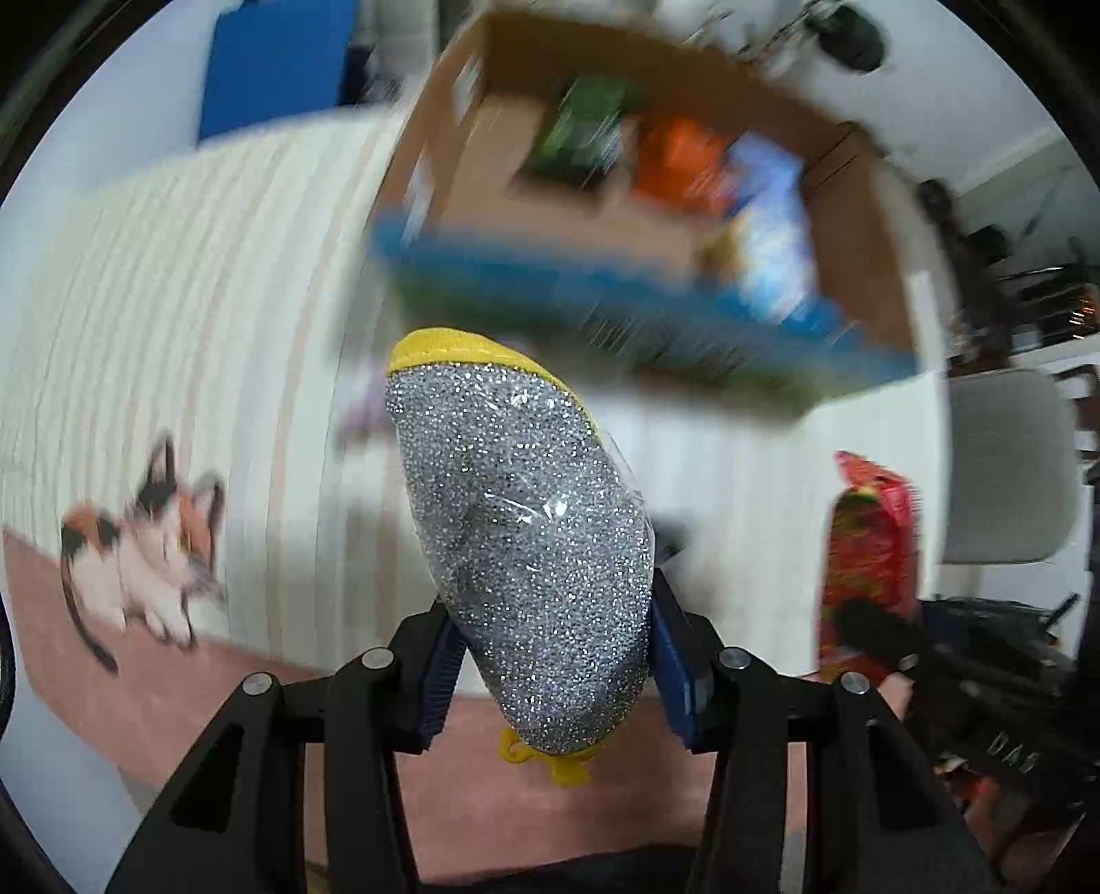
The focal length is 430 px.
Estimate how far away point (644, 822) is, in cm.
24.8
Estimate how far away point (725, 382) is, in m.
0.273
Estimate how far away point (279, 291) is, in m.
0.230
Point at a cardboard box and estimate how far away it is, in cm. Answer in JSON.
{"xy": [452, 200], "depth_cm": 24.2}
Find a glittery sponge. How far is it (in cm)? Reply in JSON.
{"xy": [533, 529], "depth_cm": 8.3}
